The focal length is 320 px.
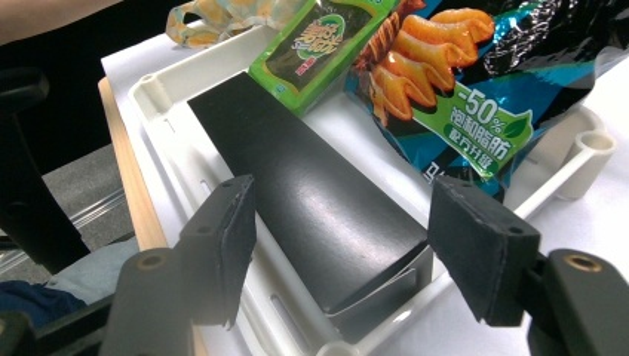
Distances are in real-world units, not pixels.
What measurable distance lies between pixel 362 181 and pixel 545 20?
10.2 cm

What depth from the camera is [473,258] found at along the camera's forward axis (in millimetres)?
78

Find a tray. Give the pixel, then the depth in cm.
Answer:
[169, 134], 30.3 cm

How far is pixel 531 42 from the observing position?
0.137 metres

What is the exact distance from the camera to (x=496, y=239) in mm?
69

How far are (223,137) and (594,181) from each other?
0.217 metres

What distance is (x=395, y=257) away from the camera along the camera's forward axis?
0.118 meters

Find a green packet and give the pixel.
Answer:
[319, 45]

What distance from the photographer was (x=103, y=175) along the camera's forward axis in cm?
143.8

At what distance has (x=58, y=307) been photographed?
289 mm

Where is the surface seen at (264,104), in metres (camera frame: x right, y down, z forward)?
(-0.031, -0.045, 0.201)

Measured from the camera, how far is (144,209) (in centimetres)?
25.9

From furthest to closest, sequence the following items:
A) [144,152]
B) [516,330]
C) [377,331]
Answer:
1. [144,152]
2. [516,330]
3. [377,331]

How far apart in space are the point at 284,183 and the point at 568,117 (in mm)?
159

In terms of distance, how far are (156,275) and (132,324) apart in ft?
0.037

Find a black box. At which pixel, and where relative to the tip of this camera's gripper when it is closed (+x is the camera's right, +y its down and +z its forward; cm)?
[312,200], offset (-1.0, 0.4, 3.0)

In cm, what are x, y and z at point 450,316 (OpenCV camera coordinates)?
(6.4, 6.5, 15.0)

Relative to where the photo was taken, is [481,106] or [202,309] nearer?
[202,309]

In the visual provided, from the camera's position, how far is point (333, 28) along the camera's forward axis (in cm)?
28.3

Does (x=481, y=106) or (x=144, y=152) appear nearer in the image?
(x=481, y=106)
